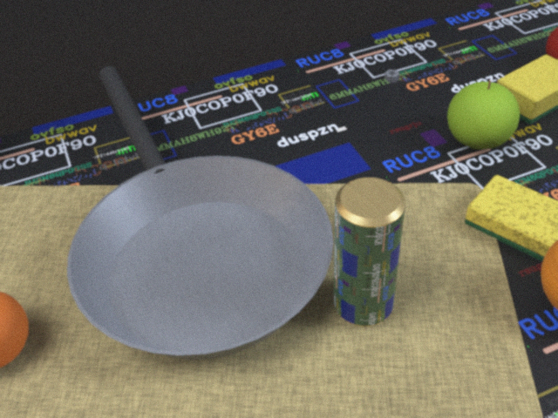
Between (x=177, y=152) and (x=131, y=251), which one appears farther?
(x=177, y=152)

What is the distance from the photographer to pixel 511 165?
2.303 feet

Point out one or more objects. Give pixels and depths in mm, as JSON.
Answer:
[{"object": "pan", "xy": [196, 250], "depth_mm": 631}, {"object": "sponge", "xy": [515, 216], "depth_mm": 612}, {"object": "can", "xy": [367, 249], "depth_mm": 487}]

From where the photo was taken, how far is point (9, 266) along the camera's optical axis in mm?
635

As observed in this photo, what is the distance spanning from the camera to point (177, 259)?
2.046 ft

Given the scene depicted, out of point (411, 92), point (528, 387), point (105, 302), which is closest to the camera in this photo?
point (528, 387)

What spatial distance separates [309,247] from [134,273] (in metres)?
0.168

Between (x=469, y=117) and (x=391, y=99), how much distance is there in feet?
0.457

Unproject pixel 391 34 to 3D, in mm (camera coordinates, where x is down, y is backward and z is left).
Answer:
(-248, -911, -160)

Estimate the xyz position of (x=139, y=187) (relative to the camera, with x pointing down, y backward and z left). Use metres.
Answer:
(-0.022, -0.653, 0.142)

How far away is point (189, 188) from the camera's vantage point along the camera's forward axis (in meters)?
0.673

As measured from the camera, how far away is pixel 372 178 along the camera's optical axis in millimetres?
499

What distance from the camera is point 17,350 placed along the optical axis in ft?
1.763

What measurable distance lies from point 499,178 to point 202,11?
53.0 centimetres

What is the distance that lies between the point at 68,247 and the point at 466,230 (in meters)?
0.399

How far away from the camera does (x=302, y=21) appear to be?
41.04 inches

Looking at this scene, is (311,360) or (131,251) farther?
(131,251)

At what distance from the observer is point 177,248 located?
634 millimetres
